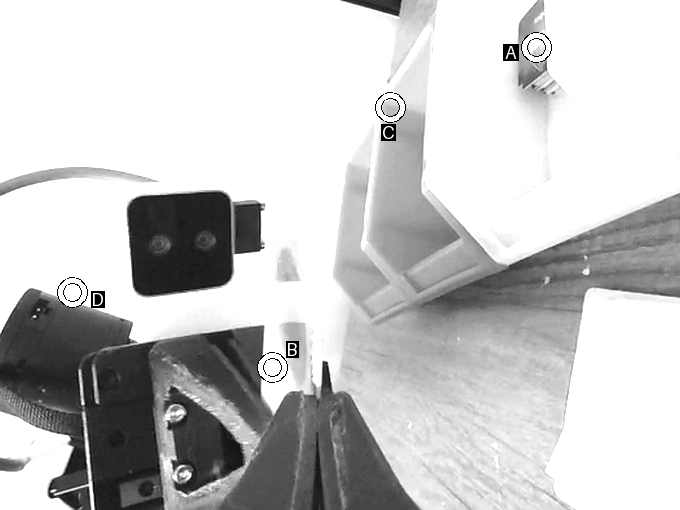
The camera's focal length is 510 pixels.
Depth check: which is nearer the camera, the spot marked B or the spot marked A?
spot marked B
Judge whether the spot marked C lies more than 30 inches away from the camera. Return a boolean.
false
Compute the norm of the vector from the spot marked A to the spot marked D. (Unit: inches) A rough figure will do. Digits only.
27
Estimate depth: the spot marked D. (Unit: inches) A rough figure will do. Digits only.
28
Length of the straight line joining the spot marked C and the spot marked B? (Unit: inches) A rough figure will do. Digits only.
14
